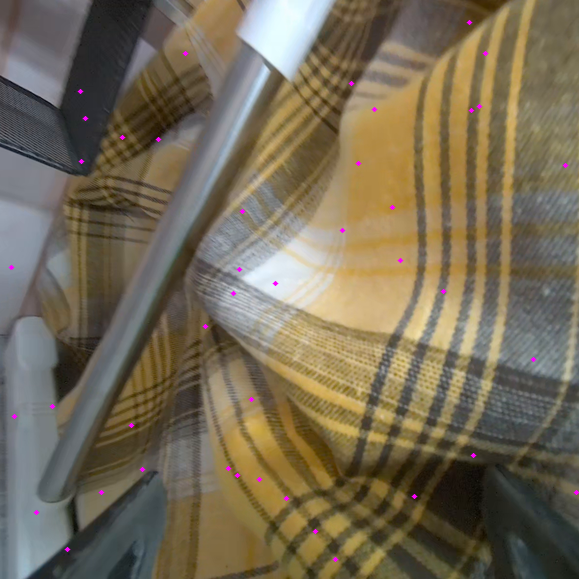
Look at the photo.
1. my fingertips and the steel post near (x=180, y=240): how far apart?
126 mm.
